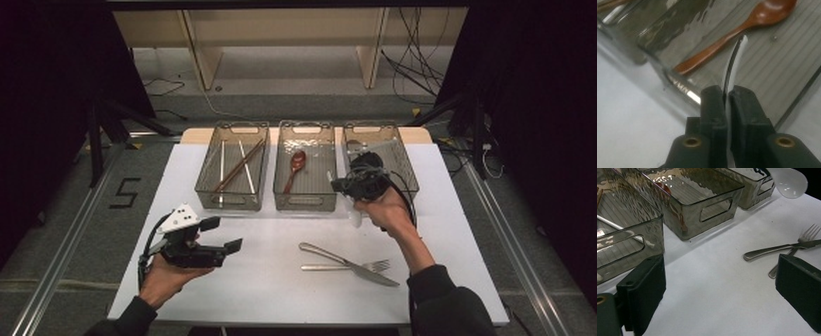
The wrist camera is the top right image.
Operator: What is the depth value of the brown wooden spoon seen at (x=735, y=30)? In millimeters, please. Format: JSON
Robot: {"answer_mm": 294}
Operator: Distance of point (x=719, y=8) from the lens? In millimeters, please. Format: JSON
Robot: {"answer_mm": 294}
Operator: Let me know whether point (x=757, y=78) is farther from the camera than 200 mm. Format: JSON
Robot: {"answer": true}
